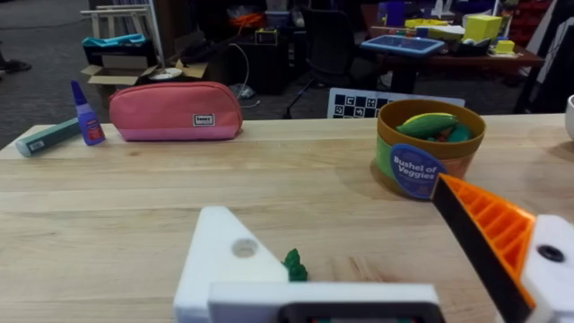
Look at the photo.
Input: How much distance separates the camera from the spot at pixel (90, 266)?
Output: 0.36 meters
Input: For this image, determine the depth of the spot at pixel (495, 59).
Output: 1.38 meters
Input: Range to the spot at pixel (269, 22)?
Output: 3.73 meters
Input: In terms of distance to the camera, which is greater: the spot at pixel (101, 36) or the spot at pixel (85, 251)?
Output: The spot at pixel (101, 36)
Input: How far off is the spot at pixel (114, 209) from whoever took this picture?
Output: 0.45 meters
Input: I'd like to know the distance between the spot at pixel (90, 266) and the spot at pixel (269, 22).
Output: 3.79 meters
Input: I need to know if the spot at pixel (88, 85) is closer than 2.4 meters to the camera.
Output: No
